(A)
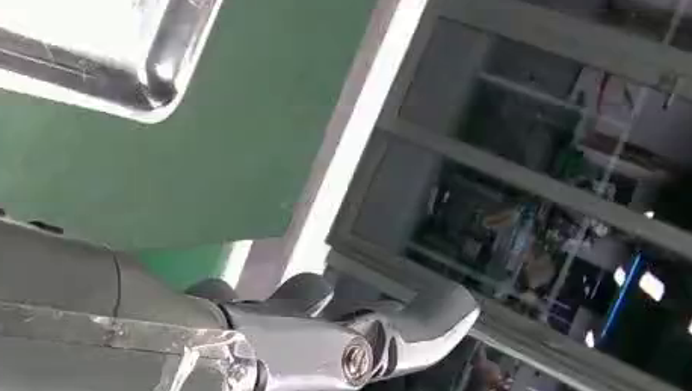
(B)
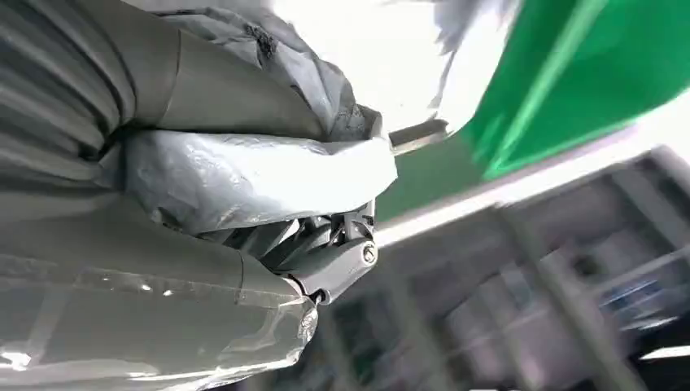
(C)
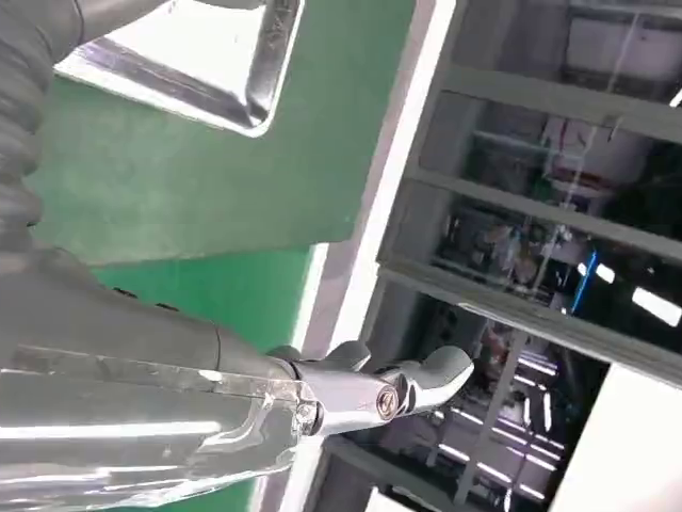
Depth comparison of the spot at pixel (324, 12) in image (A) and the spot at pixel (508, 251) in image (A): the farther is the spot at pixel (508, 251) in image (A).
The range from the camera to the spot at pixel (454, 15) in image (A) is 311 centimeters.
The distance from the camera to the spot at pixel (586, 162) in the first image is 295 centimeters.
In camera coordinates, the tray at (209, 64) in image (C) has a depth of 26 centimeters.
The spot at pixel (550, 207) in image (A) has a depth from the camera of 296 centimeters.
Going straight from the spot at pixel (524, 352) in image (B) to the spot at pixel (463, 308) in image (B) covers 59 centimeters.
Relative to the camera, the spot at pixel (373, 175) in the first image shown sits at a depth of 309 centimeters.
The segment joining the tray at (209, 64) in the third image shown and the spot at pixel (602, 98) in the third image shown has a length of 302 centimeters.
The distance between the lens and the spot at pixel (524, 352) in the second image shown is 299 centimeters.
